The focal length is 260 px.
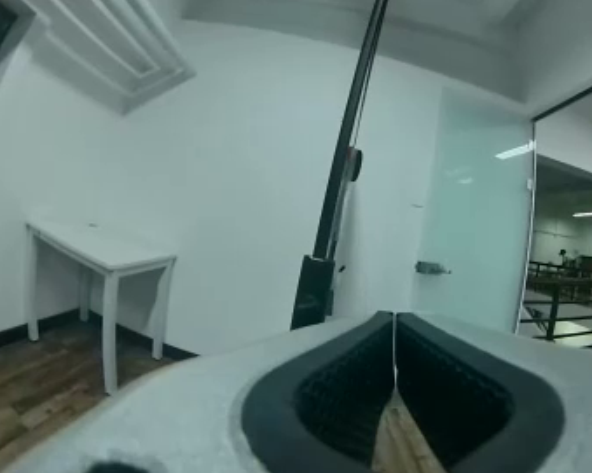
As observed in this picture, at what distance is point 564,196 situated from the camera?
5.955ft

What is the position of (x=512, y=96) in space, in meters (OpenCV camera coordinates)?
(1.820, -1.207, 1.547)

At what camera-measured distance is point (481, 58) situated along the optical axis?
1.613 meters

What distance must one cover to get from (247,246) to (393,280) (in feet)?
3.254

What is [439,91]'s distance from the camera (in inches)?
61.56

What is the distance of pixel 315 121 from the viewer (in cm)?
174.4

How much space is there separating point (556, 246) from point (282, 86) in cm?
305.6

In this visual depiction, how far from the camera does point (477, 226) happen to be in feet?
5.075

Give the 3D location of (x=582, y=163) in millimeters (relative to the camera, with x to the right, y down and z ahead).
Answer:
(2659, -607, 1455)

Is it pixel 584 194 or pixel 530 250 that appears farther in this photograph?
pixel 584 194

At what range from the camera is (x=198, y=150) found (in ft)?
6.239

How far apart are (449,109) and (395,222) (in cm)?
96.9

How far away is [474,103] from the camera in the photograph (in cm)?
151.1

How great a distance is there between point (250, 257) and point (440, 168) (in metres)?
1.439

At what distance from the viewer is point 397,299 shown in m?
1.676

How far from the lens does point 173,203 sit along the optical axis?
6.360 ft

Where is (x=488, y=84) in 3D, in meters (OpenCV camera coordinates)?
(1.579, -1.306, 1.597)

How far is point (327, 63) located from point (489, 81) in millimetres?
1458

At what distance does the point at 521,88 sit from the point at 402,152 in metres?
1.480
